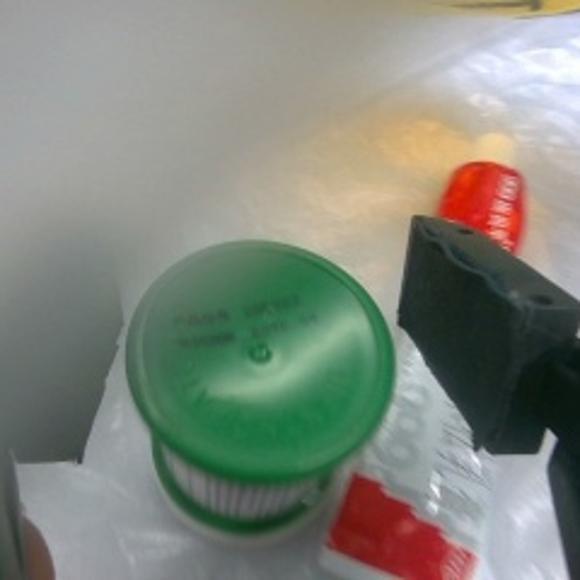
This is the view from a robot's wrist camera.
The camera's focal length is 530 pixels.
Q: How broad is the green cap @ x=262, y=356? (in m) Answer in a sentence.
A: The breadth of the green cap @ x=262, y=356 is about 0.038 m.
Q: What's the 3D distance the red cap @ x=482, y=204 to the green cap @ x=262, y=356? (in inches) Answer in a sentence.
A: distance from the red cap @ x=482, y=204 to the green cap @ x=262, y=356 is roughly 4.0 in
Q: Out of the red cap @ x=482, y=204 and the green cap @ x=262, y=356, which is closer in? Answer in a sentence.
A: Between the red cap @ x=482, y=204 and the green cap @ x=262, y=356, the one more in the foreground is the green cap.
